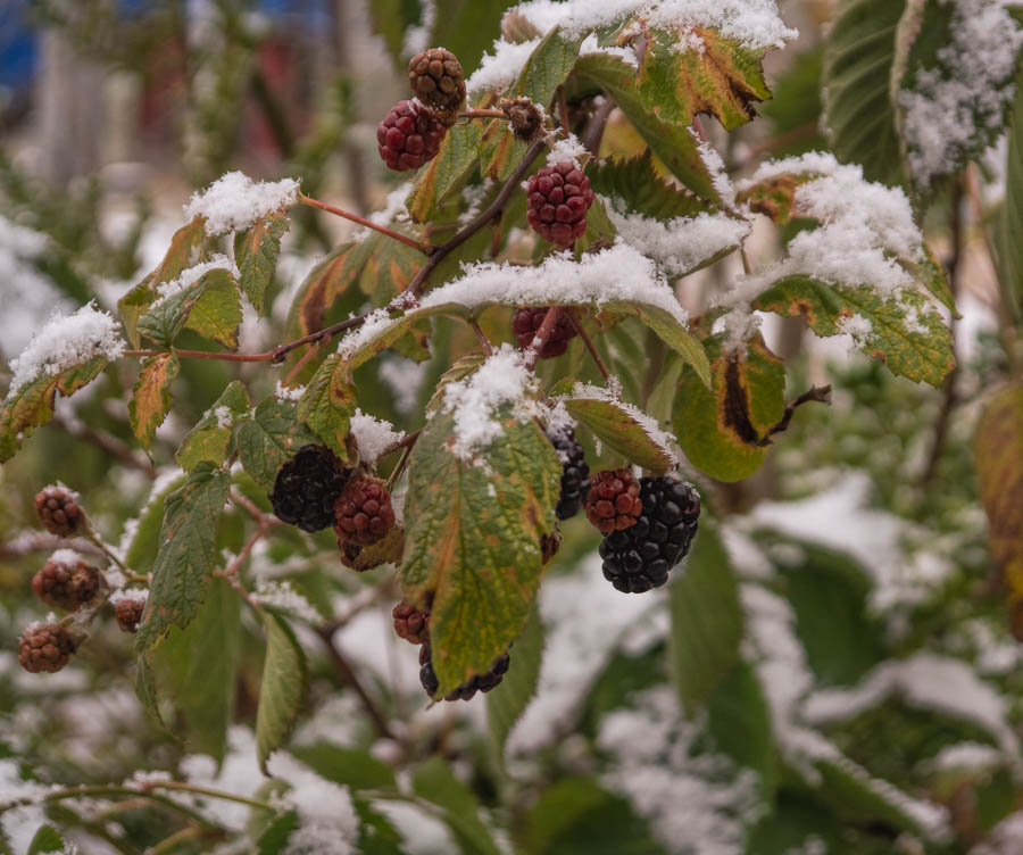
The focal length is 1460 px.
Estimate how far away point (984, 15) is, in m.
0.297
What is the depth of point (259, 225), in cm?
24.0
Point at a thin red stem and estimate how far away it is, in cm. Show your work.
Location: (366, 223)
Opposite edges: (299, 196), (432, 250)
Apparent size = sqrt((432 - 299)^2 + (250 - 196)^2) = 144 px
Real size: about 2.5 cm
Distance from the camera = focal length * real size / apparent size = 1460 * 2.5 / 144 = 25.3 cm
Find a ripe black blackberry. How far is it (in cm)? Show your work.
Location: (653, 536)
Opposite edges: (618, 589), (687, 483)
Apparent size = sqrt((687 - 618)^2 + (589 - 483)^2) = 126 px
Real size: about 2.1 cm
Distance from the camera = focal length * real size / apparent size = 1460 * 2.1 / 126 = 24.3 cm
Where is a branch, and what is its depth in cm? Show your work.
Location: (791, 409)
Opposite edges: (757, 443), (829, 386)
Apparent size = sqrt((829 - 757)^2 + (443 - 386)^2) = 92 px
Real size: about 1.6 cm
Distance from the camera = focal length * real size / apparent size = 1460 * 1.6 / 92 = 25.4 cm
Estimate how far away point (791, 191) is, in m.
0.269
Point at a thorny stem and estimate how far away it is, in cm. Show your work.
Location: (476, 222)
Opposite edges: (407, 293), (546, 141)
Apparent size = sqrt((546 - 407)^2 + (293 - 141)^2) = 206 px
Real size: about 3.5 cm
Distance from the camera = focal length * real size / apparent size = 1460 * 3.5 / 206 = 24.8 cm
